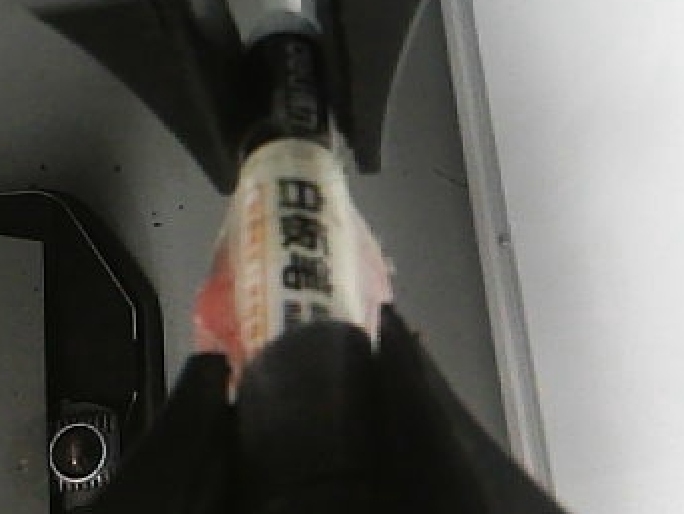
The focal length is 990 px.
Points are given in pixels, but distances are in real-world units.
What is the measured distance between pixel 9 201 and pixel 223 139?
0.873 m

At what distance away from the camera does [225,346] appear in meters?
0.131

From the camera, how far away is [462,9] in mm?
451

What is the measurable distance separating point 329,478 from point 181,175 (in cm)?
109.3

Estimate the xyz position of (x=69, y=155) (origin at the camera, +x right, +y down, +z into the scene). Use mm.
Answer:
(-322, -119, 1149)

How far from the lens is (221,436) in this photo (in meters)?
0.093

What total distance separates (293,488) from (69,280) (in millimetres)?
920

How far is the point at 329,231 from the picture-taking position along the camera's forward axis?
0.435ft

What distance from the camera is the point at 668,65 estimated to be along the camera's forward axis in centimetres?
36.7

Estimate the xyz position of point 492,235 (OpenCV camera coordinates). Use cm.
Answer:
(6.5, -0.9, 43.5)

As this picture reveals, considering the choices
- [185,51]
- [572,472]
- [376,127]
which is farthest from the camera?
[572,472]

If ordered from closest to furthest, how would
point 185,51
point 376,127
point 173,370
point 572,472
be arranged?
point 185,51 → point 376,127 → point 572,472 → point 173,370

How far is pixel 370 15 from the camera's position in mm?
135

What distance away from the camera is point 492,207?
436 mm

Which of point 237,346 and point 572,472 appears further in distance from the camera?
point 572,472

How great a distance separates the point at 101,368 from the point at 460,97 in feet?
2.050

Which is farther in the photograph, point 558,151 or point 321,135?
point 558,151

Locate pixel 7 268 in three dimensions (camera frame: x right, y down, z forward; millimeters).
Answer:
(-284, 9, 831)

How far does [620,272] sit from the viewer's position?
15.18 inches

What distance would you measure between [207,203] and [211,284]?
3.345ft

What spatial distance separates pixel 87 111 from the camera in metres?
1.162

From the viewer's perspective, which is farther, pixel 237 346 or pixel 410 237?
pixel 410 237

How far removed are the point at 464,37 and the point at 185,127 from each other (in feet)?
1.045
